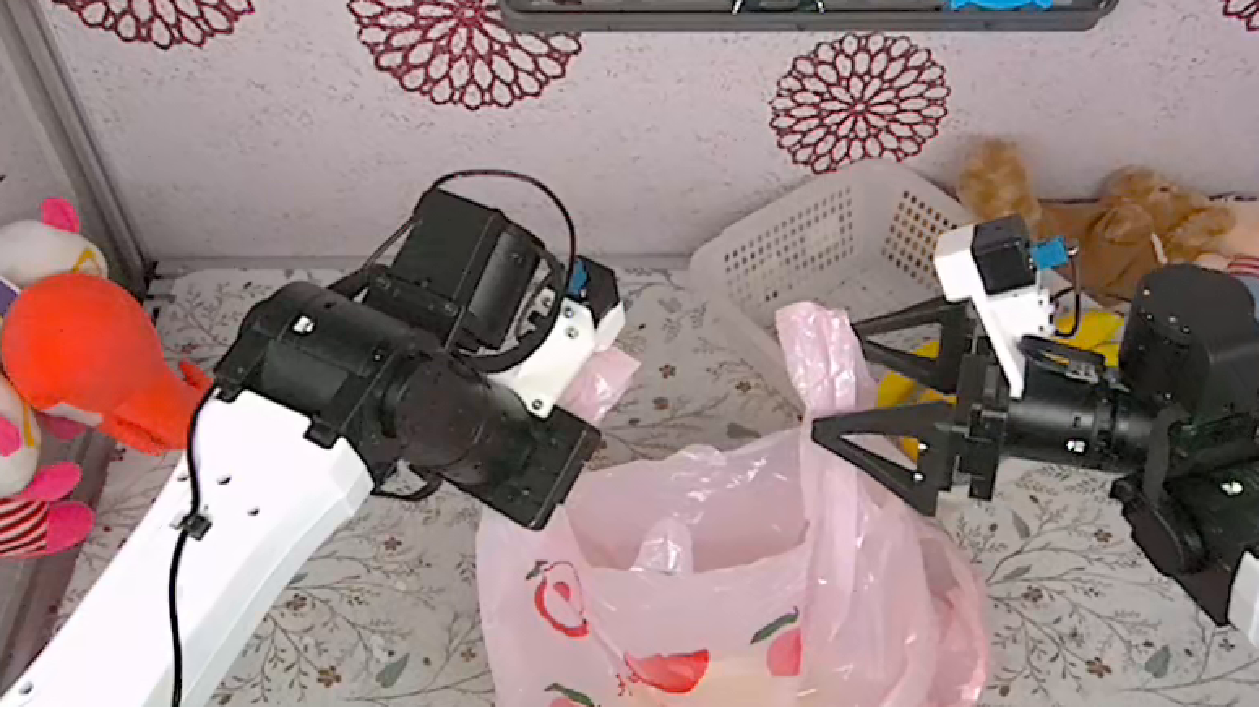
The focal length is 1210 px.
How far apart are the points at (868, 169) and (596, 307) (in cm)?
59.6
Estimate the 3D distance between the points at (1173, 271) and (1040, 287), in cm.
6.6
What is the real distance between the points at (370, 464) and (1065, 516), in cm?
72.5
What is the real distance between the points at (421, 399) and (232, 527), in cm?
9.7
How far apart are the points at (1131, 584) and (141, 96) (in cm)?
98.3
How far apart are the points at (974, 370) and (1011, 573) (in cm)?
41.5
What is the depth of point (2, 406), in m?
0.86
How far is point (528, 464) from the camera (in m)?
0.66
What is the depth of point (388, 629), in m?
0.98
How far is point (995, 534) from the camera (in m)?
1.04
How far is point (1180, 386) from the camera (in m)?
0.60
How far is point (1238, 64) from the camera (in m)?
1.11
